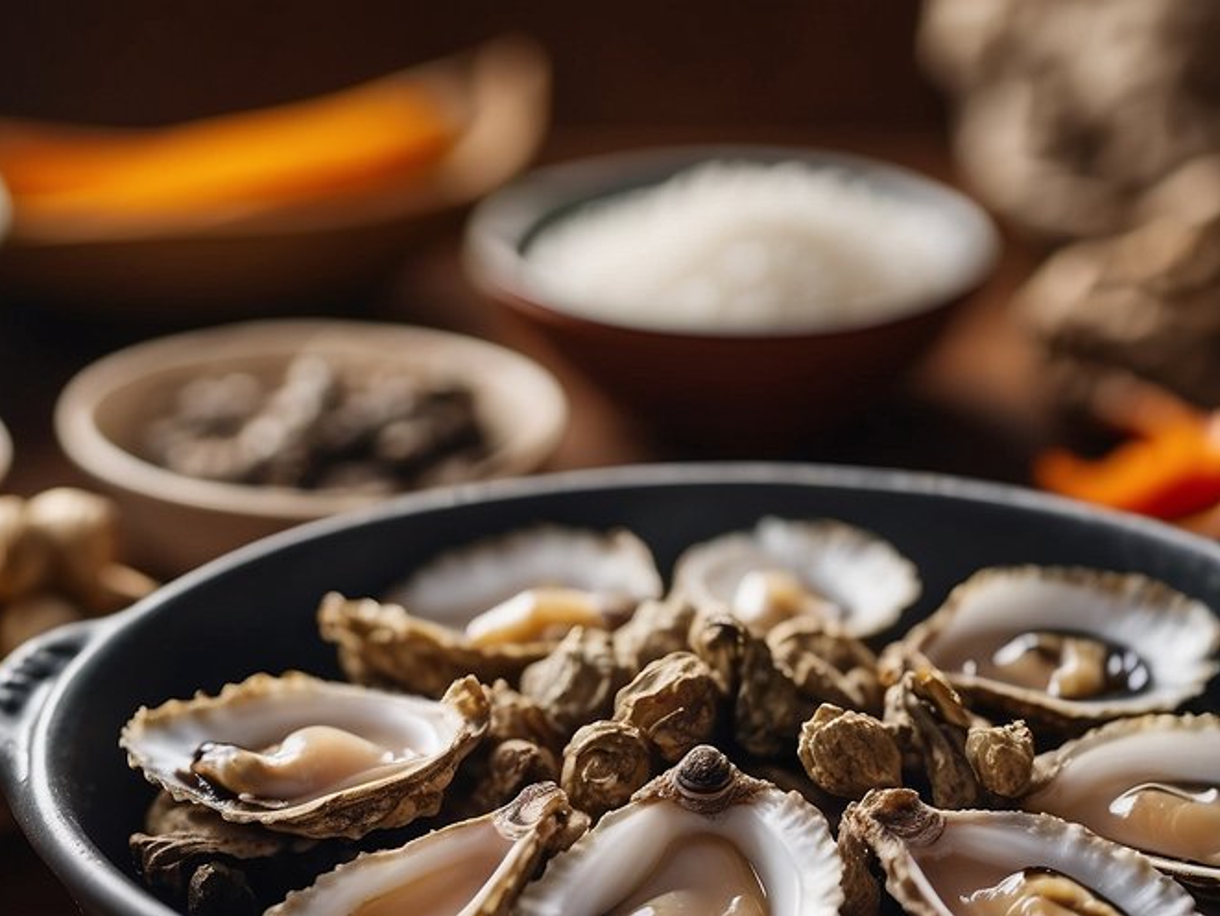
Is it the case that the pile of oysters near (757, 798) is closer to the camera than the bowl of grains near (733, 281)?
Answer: yes
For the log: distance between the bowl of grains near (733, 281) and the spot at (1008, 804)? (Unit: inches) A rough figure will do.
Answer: Around 15 inches.
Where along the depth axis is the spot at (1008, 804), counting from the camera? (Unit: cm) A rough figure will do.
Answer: Close to 74 centimetres.
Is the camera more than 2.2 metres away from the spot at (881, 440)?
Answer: no
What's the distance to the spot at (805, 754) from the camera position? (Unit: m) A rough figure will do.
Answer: Approximately 0.73 metres.
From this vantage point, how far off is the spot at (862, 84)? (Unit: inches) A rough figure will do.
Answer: Its depth is about 59 inches.
